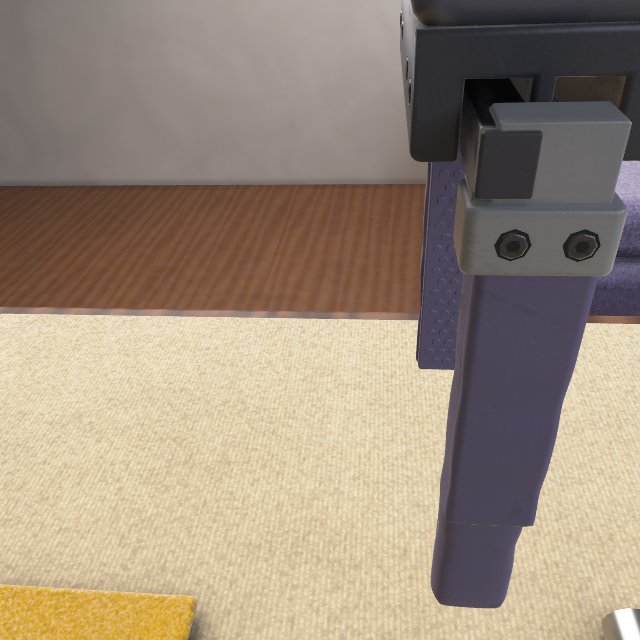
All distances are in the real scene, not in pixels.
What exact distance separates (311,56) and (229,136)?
1.654 feet

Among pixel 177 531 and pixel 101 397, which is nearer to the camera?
pixel 177 531

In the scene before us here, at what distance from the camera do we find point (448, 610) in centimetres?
38.5

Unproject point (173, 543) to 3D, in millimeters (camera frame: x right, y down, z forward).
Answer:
(-104, 159, 434)

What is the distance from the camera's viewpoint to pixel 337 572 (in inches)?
16.14

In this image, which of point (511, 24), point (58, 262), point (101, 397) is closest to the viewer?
point (511, 24)

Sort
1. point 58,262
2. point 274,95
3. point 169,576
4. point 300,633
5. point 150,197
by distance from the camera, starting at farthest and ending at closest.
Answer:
point 150,197, point 274,95, point 58,262, point 169,576, point 300,633

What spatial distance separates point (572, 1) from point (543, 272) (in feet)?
0.121

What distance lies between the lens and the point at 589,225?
84 millimetres

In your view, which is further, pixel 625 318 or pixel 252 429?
pixel 625 318

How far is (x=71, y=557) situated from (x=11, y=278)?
2.049 metres

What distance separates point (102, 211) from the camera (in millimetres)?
2664

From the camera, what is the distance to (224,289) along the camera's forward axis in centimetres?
209.3

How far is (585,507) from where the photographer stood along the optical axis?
444mm

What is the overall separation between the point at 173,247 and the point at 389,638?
7.002 feet

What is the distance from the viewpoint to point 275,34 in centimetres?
245.7

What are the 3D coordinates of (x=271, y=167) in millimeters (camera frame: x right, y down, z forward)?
(-222, -698, 2784)

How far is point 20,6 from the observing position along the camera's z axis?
248.0 centimetres

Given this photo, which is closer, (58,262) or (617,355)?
(617,355)

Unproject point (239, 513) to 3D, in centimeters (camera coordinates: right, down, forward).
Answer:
(-6.0, 14.4, 45.2)

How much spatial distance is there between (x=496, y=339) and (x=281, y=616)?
0.347m

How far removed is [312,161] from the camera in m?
2.750

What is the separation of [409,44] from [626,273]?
149.5cm
